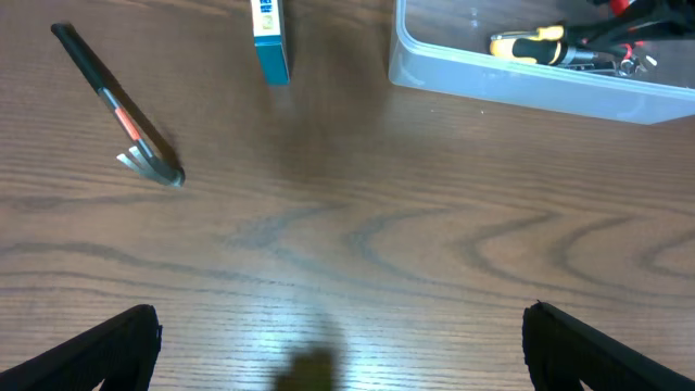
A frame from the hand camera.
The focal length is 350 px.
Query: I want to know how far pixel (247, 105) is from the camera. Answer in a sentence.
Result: The camera sees pixel (247, 105) at a depth of 340mm.
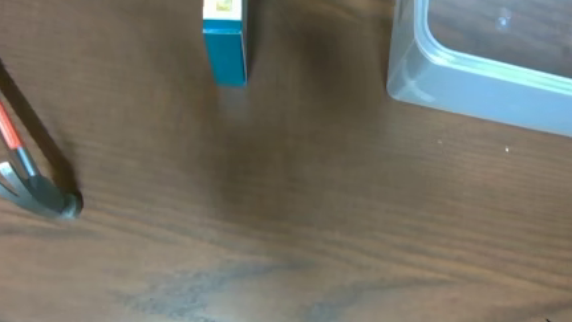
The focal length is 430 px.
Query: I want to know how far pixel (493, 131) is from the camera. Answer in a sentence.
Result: The camera sees pixel (493, 131) at a depth of 315mm.
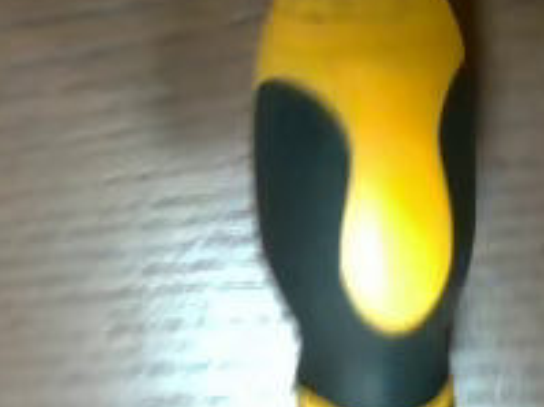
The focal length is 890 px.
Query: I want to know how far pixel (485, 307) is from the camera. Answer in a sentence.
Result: The camera sees pixel (485, 307) at a depth of 140mm.
